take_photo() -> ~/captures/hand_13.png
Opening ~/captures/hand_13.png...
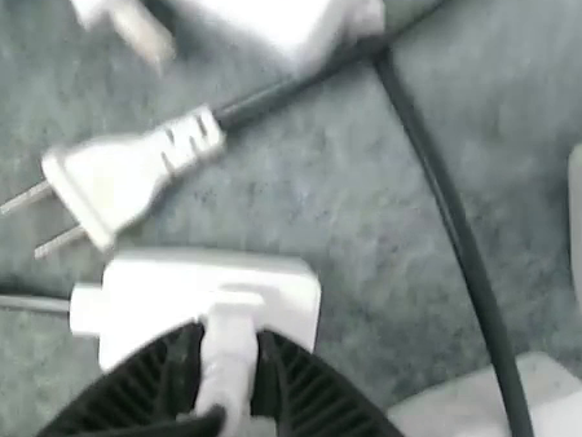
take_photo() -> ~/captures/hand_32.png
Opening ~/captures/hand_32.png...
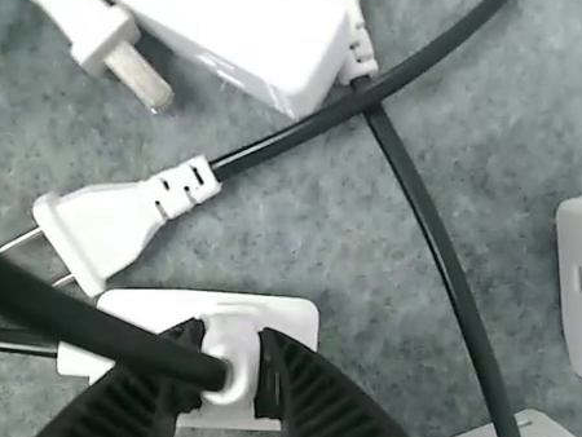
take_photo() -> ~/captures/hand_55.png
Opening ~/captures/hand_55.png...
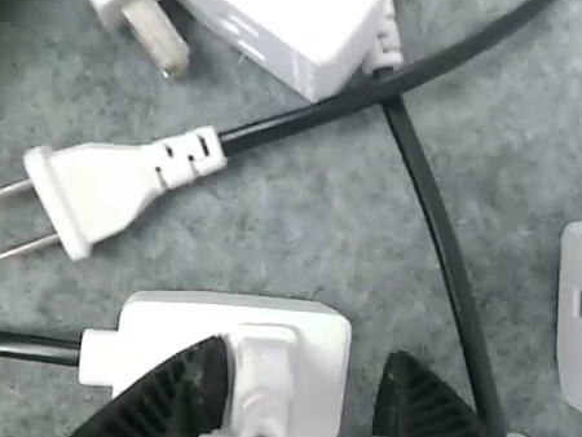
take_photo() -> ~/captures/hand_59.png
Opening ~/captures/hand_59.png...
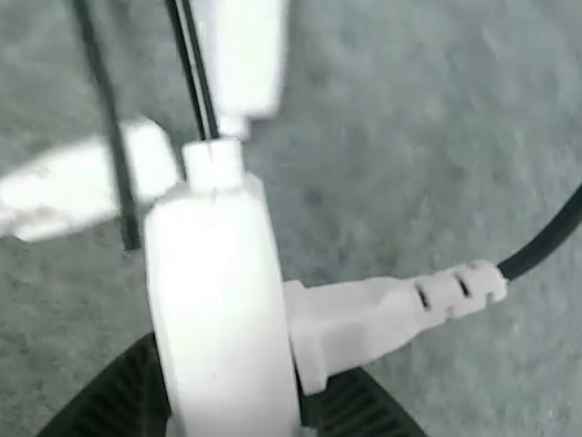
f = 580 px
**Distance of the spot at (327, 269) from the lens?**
About 23.2 centimeters.

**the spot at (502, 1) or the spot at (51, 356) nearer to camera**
The spot at (51, 356), by the look of it.

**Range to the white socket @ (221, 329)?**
Around 10.7 centimeters.

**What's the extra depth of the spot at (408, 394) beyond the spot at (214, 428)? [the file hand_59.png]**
It's 15.6 centimeters farther away.

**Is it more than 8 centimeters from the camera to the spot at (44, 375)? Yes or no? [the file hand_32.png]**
yes

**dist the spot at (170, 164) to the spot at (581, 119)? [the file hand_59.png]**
It's about 18.5 centimeters.

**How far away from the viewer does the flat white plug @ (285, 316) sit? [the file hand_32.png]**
That's 14.5 centimeters.

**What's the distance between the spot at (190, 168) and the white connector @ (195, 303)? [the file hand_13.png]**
Roughly 3.3 centimeters in a straight line.

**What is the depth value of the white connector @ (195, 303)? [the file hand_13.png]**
Estimated at 13.7 centimeters.

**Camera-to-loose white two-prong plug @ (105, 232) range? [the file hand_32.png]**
The camera is 13.2 centimeters from the loose white two-prong plug @ (105, 232).

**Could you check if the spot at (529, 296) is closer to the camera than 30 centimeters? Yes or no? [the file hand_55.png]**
yes

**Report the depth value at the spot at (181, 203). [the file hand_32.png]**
It's about 13.4 centimeters away.

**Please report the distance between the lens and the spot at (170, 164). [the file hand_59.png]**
17.4 centimeters, roughly.

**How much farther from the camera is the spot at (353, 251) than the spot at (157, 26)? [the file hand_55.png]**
2.1 centimeters.

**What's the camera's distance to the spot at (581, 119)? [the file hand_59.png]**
Around 26.1 centimeters.

